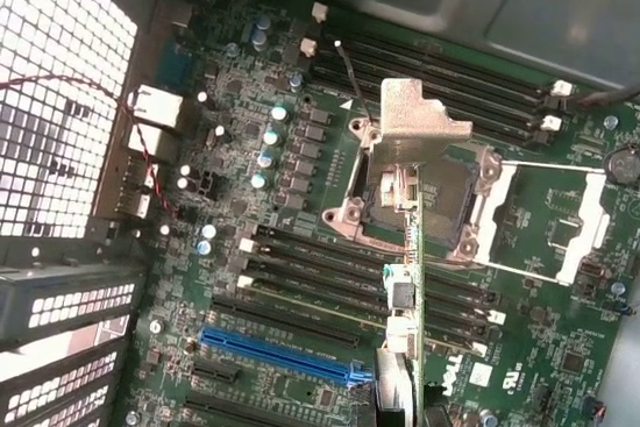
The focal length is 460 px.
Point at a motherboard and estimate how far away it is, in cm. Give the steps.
Location: (260, 331)
Endpoints: (138, 229), (628, 294)
Span in pixels = sqrt((628 - 138)^2 + (294 - 229)^2) = 494 px
True span ≈ 29.8 cm
Distance = focal length * true span / span in pixels = 460 * 29.8 / 494 = 27.7 cm
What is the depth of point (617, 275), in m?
0.28
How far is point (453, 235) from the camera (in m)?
0.27
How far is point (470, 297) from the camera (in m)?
0.28
